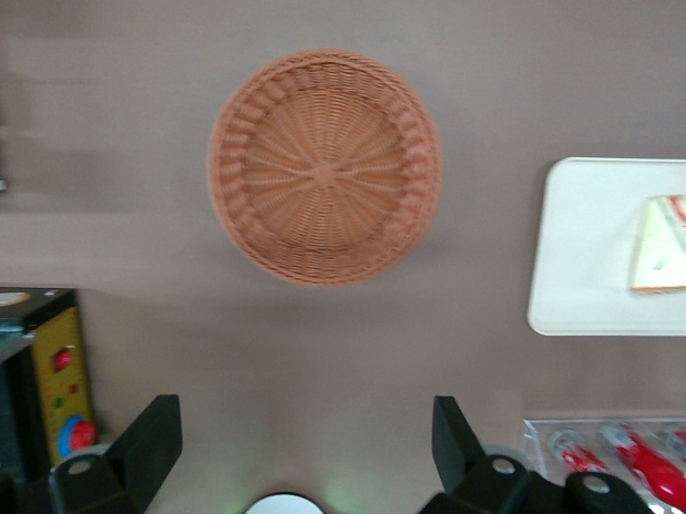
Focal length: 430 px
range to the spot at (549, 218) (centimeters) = 62
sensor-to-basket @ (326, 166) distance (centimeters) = 58
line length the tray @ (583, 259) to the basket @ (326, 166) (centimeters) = 40
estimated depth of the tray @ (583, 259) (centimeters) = 63
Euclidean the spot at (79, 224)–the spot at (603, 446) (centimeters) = 87
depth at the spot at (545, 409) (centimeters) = 70
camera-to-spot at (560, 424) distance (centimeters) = 70
